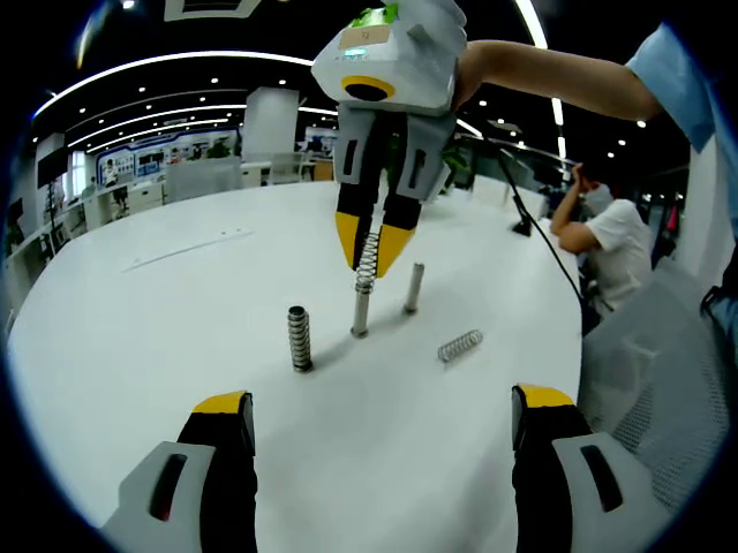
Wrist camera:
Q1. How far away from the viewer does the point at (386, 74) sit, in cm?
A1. 8.6 cm

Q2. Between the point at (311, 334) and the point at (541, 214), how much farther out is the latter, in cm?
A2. 94.8 cm

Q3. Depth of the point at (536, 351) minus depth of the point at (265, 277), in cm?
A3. -7.4 cm

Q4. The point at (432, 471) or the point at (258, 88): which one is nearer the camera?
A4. The point at (432, 471)

